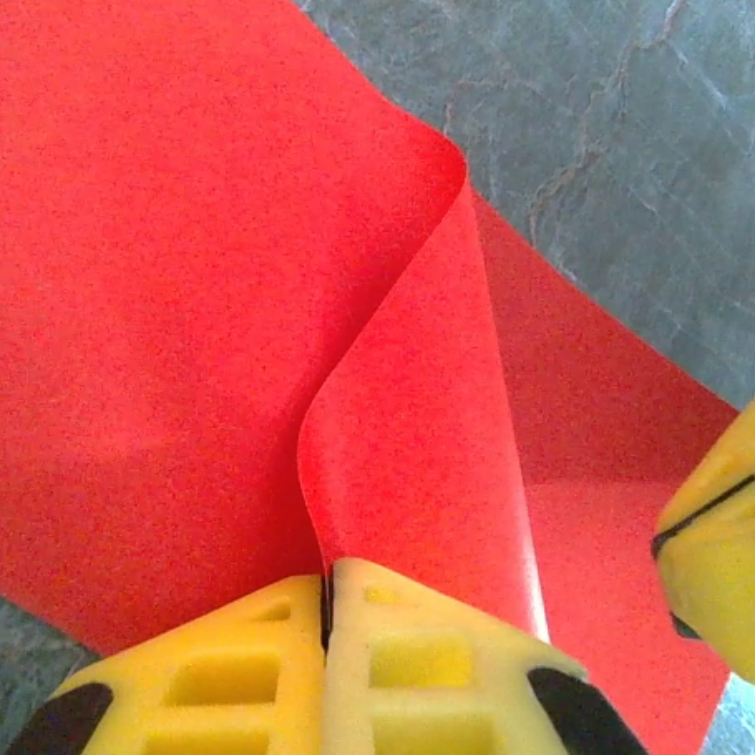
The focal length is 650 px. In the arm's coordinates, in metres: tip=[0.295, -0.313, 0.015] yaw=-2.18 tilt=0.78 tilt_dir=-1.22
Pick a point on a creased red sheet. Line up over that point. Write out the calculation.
Creased red sheet: pixel (166, 336)
Spot straight below the gripper: (334, 598)
Offset right in the image ~ -0.026 m
Offset up in the image ~ 0.037 m
Image right, in the arm's axes = (cos(yaw), sin(yaw)) = (cos(-2.18), sin(-2.18)) = (-0.572, -0.820)
Image up, in the arm's axes = (-sin(yaw), cos(yaw)) = (0.820, -0.572)
Move = offset right * image right + offset up * image up = -0.026 * (-0.572, -0.820) + 0.037 * (0.820, -0.572) = (0.045, 0.000) m
New position = tip + move = (0.295, -0.313) + (0.045, 0.000) = (0.340, -0.313) m
Distance to move = sqrt(0.045**2 + 0.000**2) = 0.045 m
Already lined up (within 0.02 m)? 0.045 >= 0.02, so no
